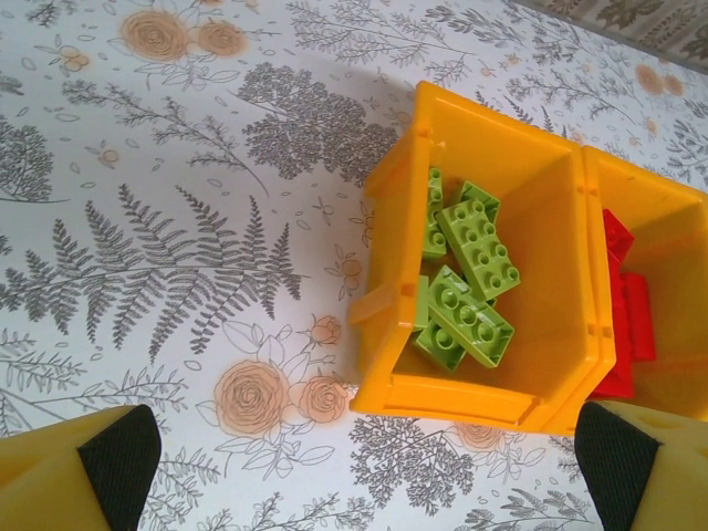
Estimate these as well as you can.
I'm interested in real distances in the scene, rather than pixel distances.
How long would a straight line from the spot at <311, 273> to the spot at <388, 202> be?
2.6 inches
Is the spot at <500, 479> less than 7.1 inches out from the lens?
nope
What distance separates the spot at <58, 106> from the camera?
9.6 inches
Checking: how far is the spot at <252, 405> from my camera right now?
9.3 inches
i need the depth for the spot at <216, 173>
10.5 inches
